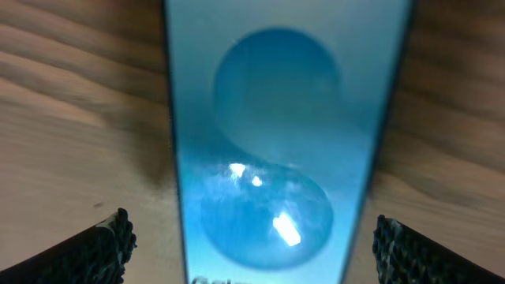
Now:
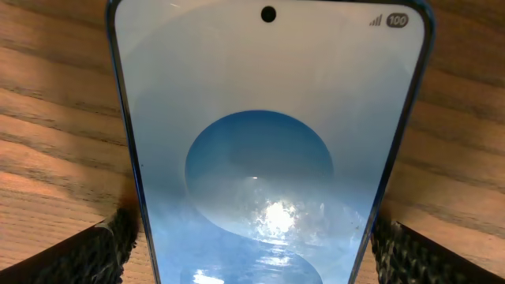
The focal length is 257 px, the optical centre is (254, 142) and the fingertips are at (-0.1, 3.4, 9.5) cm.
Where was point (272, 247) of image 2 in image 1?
[286, 170]
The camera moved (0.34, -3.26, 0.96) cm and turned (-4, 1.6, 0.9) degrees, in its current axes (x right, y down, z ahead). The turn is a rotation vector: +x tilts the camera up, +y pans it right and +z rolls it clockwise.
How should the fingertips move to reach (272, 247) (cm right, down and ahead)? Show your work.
In image 1: (286, 170)
Lens distortion: small
Corrected for the turn = (286, 170) rotated by (4, -1.6, -0.9) degrees = (279, 151)
Shift in y = 151 − 247 = -96 px
Pixels from centre = 151 − 142 = 9 px
Depth = (focal length × move down − pixels from centre × move ahead) ÷ shift = (257 × (-3.26) − 9 × 0.96) ÷ (-96) = (-837.82 − 8.64) ÷ (-96) = -846.46 ÷ (-96) = 8.8 cm
Right of the camera = (x − centre x) × depth ÷ focal length = (272 − 254) × 8.8 ÷ 257 = 0.6 cm
Down from the camera = (y − centre y) × depth ÷ focal length = (247 − 142) × 8.8 ÷ 257 = 3.6 cm
Offset = (right, down, depth) − fingertips = (0.6, 3.6, 8.8) − (-0.1, 3.4, 9.5) = (0.7, 0.2, -0.7) cm
Between the fingers? yes
